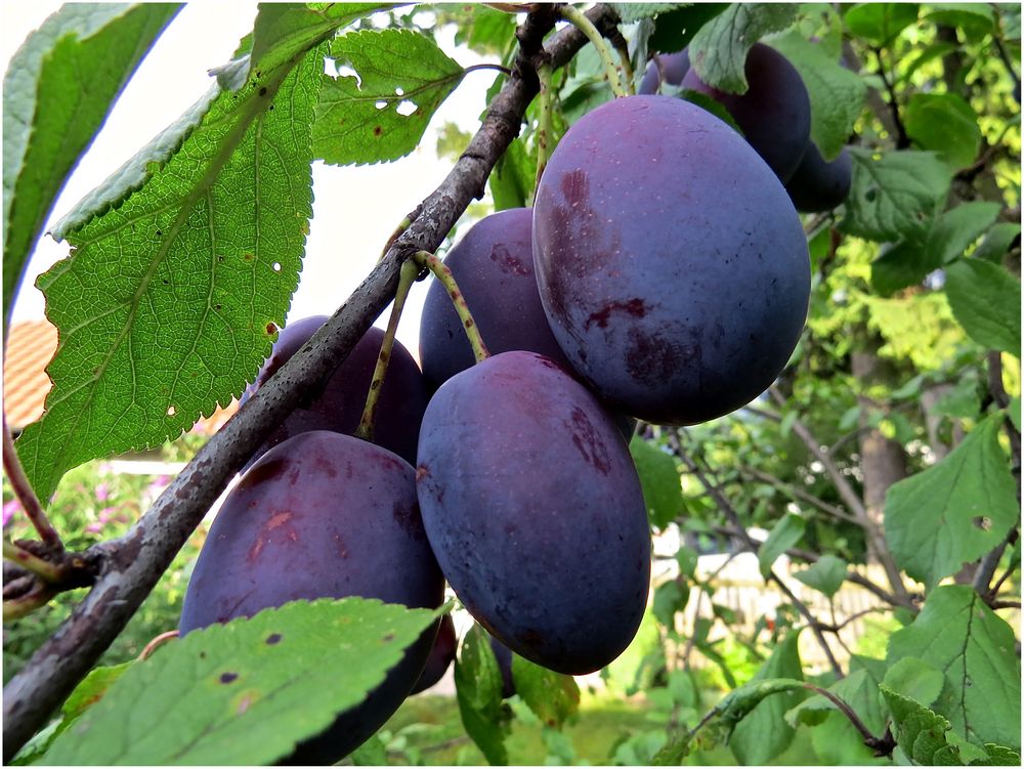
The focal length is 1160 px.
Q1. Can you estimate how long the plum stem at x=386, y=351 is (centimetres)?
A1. 2.6 centimetres

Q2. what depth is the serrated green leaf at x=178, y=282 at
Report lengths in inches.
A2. 6.7 inches

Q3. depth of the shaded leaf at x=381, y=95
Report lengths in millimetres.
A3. 210 millimetres

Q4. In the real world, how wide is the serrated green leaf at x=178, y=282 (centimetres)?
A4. 3.4 centimetres

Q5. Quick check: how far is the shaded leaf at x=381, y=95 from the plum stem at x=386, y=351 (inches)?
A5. 2.5 inches

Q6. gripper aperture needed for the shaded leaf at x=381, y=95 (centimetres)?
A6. 2.9 centimetres

